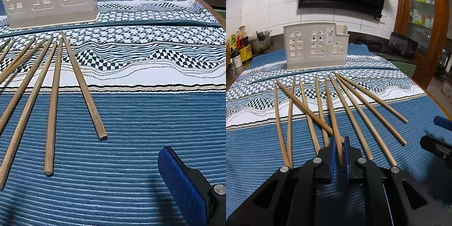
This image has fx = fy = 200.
Operator: How far does the camera sit from the spot at pixel [133, 109]? Roughly is fine.
Robot: Roughly 20 centimetres
Operator: Find the distance between the spot at pixel [150, 168] and the camera. Roughly is fine.
Robot: Roughly 15 centimetres
Operator: How far back from the lens is the spot at pixel [87, 116]? Roughly is fine.
Robot: Roughly 19 centimetres
